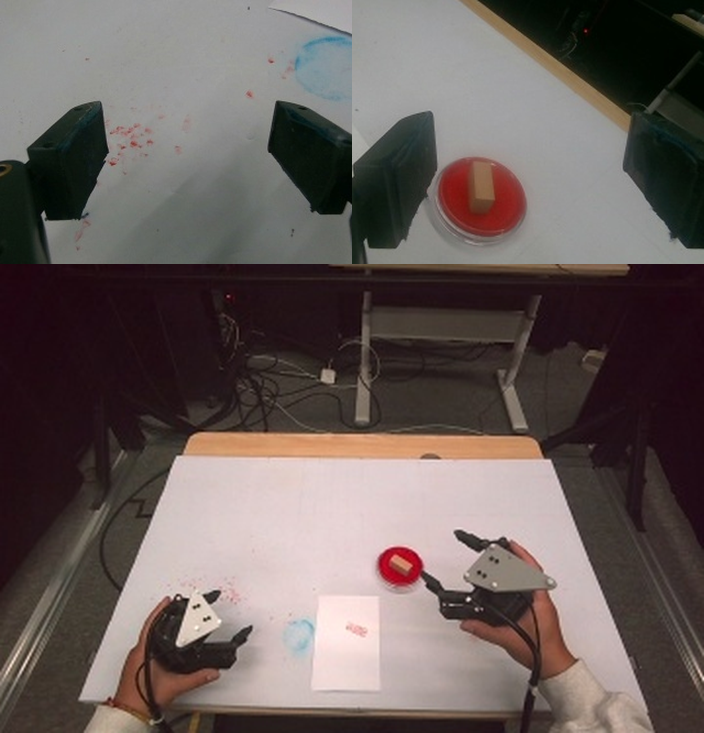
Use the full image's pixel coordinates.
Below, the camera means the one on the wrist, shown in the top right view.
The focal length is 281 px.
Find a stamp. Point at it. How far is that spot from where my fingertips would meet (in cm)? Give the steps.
Where the fingertips would meet: at (530, 137), depth: about 11.2 cm
Stamp: at (481, 185), depth: about 21.3 cm
Ahead = object depth - fingertip depth = 21.3 - 11.2 = 10.1 cm
Right of the fingertips: about -2.9 cm
Down from the fingertips: about 4.3 cm
Straight-line distance = sqrt(ahead^2 + right^2 + down^2) = sqrt(10.1^2 + (-2.9)^2 + 4.3^2) = 11.4 cm
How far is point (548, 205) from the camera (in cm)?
26.9
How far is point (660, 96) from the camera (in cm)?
152.4
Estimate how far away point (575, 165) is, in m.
0.33
